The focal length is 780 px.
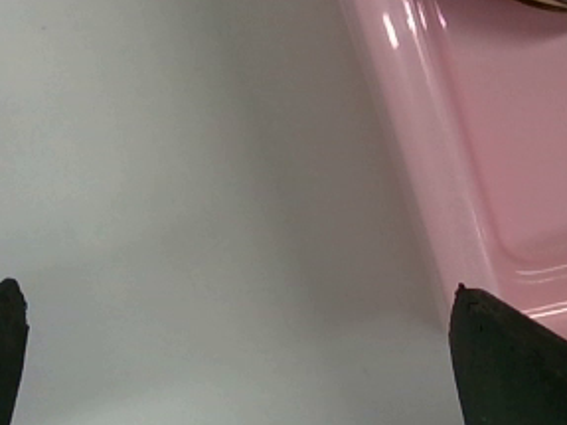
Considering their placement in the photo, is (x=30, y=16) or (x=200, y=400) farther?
(x=200, y=400)

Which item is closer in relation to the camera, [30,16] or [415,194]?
[415,194]

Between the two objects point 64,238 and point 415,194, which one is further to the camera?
point 64,238

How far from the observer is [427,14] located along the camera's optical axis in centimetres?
33.7

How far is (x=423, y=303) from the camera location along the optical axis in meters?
0.361

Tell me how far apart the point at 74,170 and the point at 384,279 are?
148 mm

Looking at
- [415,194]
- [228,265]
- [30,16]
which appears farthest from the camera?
[228,265]

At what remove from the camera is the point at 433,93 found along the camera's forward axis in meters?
0.202

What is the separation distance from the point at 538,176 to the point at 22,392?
0.838 ft

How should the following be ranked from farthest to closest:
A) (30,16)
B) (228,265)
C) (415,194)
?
1. (228,265)
2. (30,16)
3. (415,194)

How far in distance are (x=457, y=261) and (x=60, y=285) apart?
0.200m

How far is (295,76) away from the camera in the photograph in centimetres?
33.9

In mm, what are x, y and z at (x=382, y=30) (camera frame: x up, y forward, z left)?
(47, 198, -25)

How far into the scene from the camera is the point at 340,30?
337mm

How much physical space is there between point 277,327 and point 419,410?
8.1 cm

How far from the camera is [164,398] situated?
1.173ft

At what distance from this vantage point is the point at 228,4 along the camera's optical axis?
0.331 metres

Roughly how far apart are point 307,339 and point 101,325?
9.4cm

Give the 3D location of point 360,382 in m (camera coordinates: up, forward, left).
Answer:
(-0.080, 0.365, -0.036)

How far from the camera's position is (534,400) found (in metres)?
0.105

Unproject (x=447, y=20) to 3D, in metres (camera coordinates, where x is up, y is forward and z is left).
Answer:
(0.084, 0.339, -0.072)

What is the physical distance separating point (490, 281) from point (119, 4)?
0.201 meters

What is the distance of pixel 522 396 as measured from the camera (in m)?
0.109
